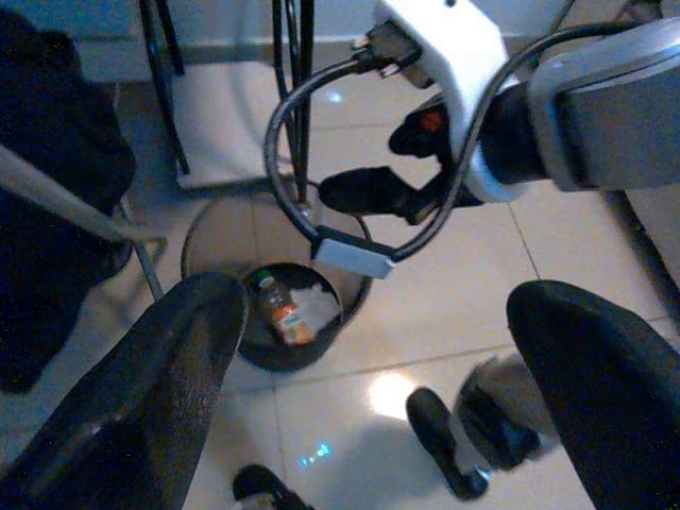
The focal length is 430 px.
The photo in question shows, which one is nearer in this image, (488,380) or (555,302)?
(555,302)

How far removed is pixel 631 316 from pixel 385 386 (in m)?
0.69

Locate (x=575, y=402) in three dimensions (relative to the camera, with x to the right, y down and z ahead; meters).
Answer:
(0.042, 0.027, 0.079)

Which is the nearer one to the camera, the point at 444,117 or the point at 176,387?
the point at 176,387

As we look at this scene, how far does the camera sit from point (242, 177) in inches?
31.41

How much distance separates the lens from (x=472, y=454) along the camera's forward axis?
488mm

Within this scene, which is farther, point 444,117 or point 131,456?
point 444,117

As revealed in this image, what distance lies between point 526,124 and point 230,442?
65.2 centimetres

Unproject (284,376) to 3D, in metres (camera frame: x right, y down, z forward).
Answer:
(-0.100, 0.201, 0.717)

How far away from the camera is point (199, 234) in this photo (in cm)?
65.6

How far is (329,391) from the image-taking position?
2.351 feet

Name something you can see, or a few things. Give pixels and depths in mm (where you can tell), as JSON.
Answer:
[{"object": "bin", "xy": [213, 230]}, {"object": "bottle", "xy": [282, 315], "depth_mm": 710}]

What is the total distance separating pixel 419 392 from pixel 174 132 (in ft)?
1.94

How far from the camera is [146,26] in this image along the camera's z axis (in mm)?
559

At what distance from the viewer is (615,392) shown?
67mm

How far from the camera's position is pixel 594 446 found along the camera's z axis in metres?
0.07

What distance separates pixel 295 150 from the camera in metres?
0.72

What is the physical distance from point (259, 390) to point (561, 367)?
2.221 feet
